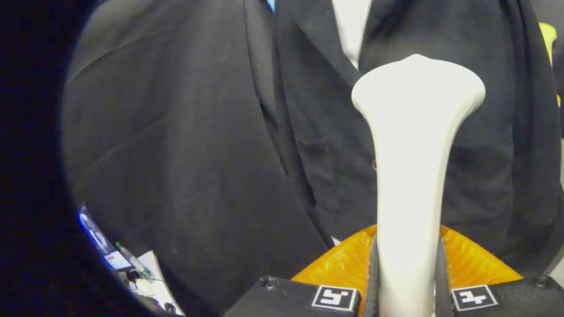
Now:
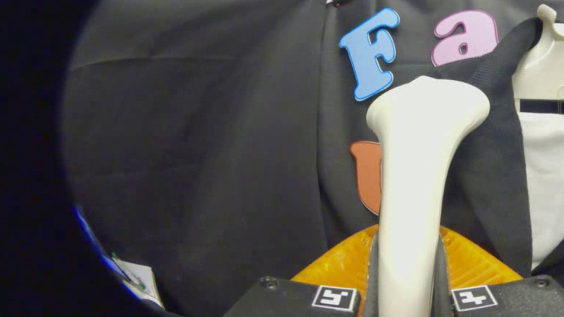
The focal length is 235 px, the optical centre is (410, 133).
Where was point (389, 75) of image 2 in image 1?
hidden
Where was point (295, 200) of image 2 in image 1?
[243, 123]
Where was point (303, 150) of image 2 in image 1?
[241, 81]
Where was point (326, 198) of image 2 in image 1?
[268, 117]
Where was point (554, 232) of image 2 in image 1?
[351, 40]
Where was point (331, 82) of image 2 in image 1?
[255, 23]
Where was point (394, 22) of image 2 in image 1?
out of view
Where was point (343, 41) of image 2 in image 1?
out of view
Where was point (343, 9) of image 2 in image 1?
out of view
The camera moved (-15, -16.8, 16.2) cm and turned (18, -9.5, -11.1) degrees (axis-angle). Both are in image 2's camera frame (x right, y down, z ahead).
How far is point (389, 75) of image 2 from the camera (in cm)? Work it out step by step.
In image 1: hidden, so can't triangulate
Estimated depth ≈ 72.7 cm
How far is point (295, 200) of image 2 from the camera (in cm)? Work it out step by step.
In image 1: (243, 123)
Lens distortion: too large to triangulate
Estimated depth ≈ 70.2 cm
